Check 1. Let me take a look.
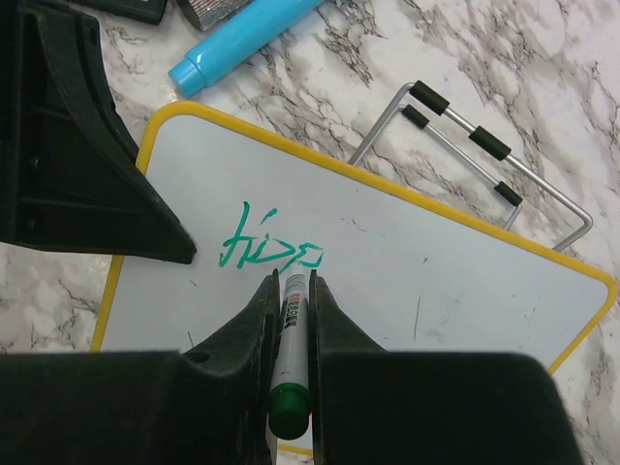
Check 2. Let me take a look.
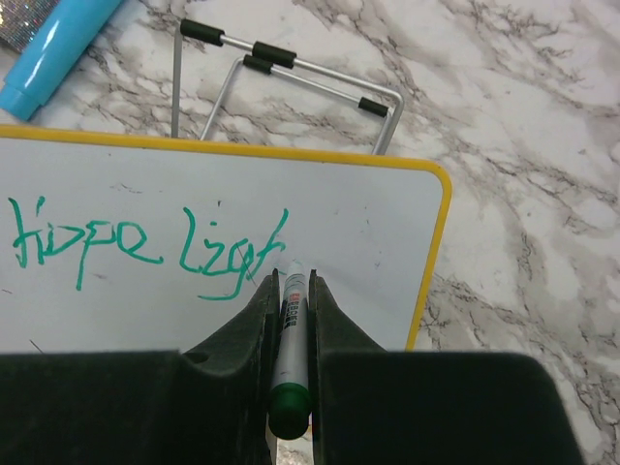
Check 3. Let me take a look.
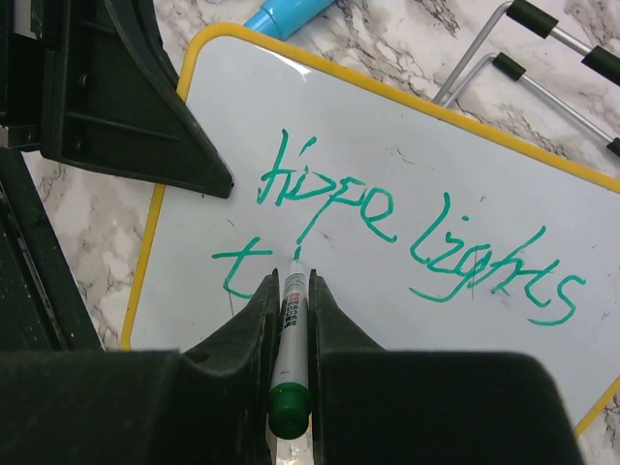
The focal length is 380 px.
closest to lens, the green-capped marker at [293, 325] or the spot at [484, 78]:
green-capped marker at [293, 325]
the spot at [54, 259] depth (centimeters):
31
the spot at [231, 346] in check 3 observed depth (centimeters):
8
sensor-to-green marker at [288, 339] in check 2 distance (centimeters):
10
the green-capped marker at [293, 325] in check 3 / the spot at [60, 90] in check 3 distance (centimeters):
14
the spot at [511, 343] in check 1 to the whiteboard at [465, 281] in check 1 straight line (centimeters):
6
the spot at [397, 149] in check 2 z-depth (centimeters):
34
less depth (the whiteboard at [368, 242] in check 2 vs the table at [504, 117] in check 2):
whiteboard
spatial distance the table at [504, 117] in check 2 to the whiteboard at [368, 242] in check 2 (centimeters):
22
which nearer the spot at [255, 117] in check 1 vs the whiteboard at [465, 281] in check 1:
whiteboard at [465, 281] in check 1
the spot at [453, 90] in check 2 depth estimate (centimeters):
36
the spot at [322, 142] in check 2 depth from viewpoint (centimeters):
34
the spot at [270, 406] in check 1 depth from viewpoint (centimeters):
9
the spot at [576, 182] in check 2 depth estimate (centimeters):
35
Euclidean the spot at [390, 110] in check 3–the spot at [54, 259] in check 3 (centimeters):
29
